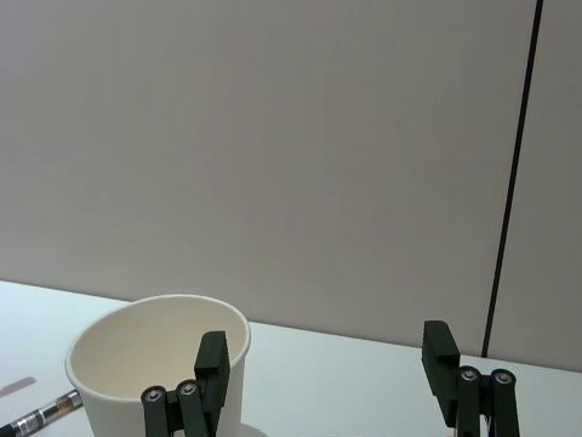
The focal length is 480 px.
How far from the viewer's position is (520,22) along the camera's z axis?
0.31 m

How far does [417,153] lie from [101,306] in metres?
0.35

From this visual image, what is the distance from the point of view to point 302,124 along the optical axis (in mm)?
383

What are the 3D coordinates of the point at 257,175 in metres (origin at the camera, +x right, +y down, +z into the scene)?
(-0.028, -0.037, 0.411)

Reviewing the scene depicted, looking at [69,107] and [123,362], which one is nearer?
[123,362]

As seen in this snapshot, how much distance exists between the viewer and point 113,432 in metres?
0.22

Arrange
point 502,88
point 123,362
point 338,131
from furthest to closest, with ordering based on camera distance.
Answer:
1. point 338,131
2. point 502,88
3. point 123,362

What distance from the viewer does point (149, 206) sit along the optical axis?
0.46 m

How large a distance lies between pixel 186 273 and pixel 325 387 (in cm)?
17.4

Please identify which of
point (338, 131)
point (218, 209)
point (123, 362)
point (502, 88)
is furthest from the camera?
point (218, 209)

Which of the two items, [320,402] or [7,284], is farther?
[7,284]

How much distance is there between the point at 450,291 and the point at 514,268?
5.5 cm

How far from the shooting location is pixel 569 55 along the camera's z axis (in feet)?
1.02

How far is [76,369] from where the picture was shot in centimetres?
24.8

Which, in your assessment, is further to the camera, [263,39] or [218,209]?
[218,209]

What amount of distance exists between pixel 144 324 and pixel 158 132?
199 millimetres

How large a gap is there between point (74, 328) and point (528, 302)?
410 millimetres

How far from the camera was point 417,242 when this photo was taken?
393 millimetres

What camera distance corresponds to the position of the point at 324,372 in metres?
0.41

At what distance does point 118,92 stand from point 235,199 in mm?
139

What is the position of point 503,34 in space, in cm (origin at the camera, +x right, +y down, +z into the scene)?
(14.7, -12.7, 31.7)

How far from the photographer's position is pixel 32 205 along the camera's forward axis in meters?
0.50

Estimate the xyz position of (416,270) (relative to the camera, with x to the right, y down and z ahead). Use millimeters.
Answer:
(107, 44, 402)
